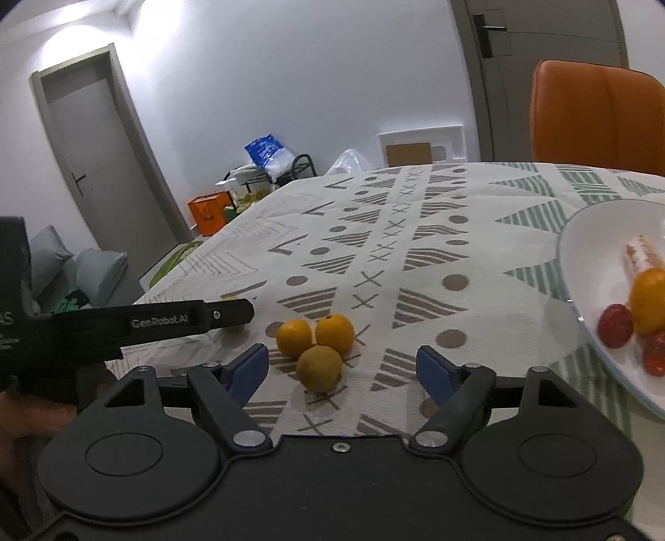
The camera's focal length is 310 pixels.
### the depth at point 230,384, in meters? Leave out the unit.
0.093

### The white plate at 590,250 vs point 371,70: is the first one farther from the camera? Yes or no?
no

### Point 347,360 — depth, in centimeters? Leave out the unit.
18.4

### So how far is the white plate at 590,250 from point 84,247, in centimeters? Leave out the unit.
260.9

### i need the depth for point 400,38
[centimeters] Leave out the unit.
117.0

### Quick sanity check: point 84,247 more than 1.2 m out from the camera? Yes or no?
yes

